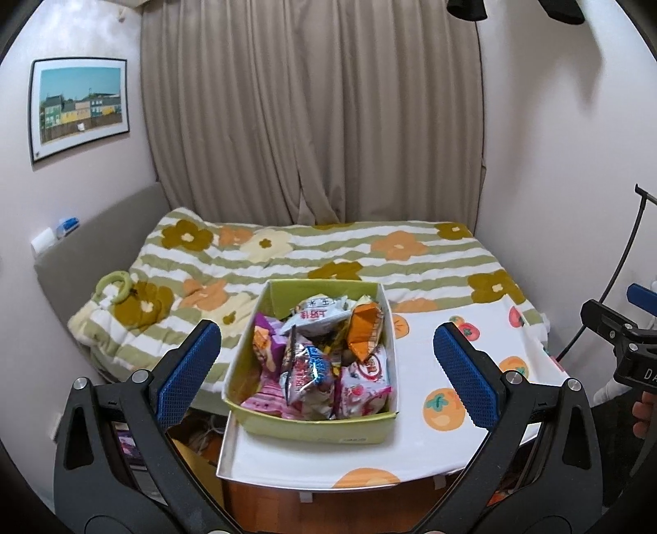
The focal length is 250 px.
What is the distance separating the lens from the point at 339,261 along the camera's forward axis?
1.174 m

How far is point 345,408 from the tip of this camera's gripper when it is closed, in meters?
0.275

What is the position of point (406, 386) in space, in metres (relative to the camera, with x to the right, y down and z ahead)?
(0.152, 0.262, 0.429)

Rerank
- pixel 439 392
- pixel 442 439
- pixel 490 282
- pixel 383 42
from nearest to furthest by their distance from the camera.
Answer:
1. pixel 442 439
2. pixel 439 392
3. pixel 490 282
4. pixel 383 42

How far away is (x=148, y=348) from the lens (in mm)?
691

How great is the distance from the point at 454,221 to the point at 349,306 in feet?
4.648

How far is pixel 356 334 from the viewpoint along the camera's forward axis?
16.03 inches

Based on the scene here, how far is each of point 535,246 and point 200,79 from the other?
6.840ft

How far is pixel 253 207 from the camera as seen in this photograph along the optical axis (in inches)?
64.52

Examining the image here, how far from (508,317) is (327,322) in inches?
20.33

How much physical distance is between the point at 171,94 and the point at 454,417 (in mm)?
1970

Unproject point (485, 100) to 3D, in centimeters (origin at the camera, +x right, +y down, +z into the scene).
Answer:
(96.7, -94.2, 112.5)

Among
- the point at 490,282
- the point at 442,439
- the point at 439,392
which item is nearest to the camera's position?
the point at 442,439

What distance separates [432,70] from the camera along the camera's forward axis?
44.56 inches

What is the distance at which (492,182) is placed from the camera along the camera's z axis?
1249mm

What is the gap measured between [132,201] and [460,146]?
202.7cm

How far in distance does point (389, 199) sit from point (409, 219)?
226mm

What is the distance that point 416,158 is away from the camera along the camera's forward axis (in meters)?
1.432

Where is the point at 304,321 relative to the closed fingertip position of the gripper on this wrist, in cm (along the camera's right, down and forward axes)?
(-3.8, 7.6, 26.7)

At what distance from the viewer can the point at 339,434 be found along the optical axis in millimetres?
306

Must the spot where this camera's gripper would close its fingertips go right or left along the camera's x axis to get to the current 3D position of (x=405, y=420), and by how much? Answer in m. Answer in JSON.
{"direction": "right", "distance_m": 0.137}

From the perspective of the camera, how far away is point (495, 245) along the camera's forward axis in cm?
127.6

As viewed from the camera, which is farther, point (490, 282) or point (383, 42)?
point (383, 42)

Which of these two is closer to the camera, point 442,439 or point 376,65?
point 442,439

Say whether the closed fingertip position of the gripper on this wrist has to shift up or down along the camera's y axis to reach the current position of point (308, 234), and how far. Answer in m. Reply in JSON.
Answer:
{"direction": "up", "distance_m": 0.135}

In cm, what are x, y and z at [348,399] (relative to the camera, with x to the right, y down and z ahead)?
(2.9, 21.4, 32.2)

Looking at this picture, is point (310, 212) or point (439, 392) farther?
point (310, 212)
